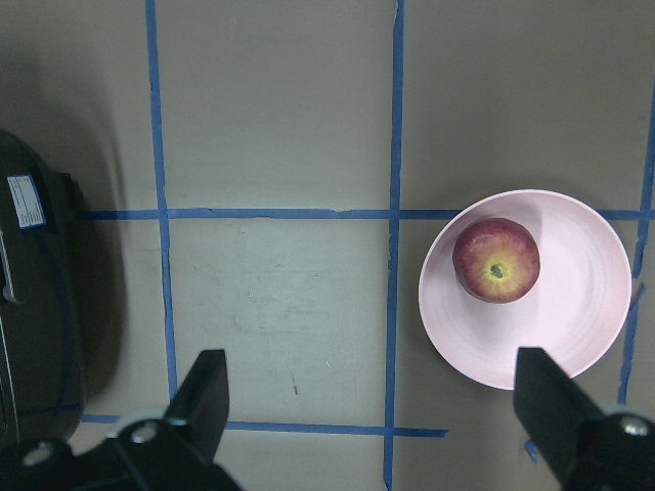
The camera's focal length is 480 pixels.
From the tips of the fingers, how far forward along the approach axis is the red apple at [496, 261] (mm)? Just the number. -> 254
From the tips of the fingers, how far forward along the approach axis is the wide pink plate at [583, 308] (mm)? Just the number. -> 309
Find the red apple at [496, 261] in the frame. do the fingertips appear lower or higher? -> lower
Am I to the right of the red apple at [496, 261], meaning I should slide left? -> no
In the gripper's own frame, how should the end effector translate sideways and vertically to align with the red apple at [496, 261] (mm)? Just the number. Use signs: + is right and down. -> 121, 29
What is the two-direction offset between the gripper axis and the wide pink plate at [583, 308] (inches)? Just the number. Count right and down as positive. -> 9.0, 3.5
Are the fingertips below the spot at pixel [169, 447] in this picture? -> no
